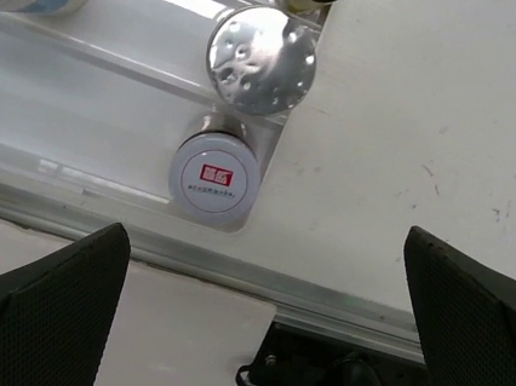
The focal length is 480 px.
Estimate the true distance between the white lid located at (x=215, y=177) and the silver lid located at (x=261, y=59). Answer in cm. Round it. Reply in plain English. Going straight from the white lid located at (x=215, y=177) to the silver lid located at (x=261, y=59) covers 10 cm.
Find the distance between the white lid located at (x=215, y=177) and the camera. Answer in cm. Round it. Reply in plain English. The white lid located at (x=215, y=177) has a depth from the camera of 32 cm.
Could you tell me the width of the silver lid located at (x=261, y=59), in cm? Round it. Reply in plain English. The estimated width of the silver lid located at (x=261, y=59) is 6 cm.
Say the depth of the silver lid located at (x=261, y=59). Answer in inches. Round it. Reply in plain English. The silver lid located at (x=261, y=59) sits 10 in from the camera.
